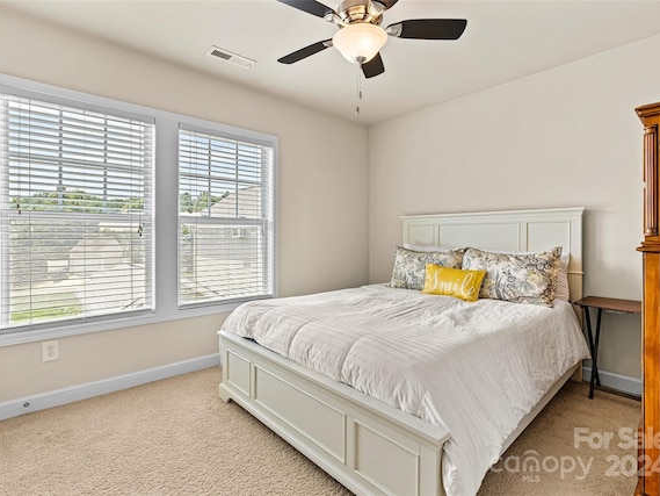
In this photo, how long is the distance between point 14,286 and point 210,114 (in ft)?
6.59

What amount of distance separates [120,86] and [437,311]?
2.92 meters

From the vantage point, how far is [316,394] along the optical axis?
5.88 ft

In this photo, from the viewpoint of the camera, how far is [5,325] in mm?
2282

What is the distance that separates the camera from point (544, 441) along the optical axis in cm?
208

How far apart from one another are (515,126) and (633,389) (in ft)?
7.78

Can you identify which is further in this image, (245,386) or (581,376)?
(581,376)

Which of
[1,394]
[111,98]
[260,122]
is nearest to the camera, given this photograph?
[1,394]

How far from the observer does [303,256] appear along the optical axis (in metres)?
3.95

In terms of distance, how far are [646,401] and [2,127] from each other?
3703 mm

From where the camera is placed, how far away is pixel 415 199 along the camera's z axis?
164 inches

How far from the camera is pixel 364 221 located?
464cm

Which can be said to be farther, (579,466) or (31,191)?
(31,191)

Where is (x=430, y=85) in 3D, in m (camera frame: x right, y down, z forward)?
(0.96, -1.56, 3.40)

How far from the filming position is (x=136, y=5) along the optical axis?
223 cm

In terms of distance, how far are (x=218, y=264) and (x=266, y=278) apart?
548 mm

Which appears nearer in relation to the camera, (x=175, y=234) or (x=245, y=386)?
(x=245, y=386)

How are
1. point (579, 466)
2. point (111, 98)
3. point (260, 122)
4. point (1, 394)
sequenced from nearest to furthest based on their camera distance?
point (579, 466), point (1, 394), point (111, 98), point (260, 122)

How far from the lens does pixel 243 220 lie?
11.5 ft

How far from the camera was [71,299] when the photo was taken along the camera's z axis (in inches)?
100

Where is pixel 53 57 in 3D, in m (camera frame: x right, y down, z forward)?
(-1.94, -1.33, 2.43)

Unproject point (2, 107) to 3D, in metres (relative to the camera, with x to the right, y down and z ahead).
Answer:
(-2.14, -0.92, 2.26)

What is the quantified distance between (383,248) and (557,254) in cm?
205
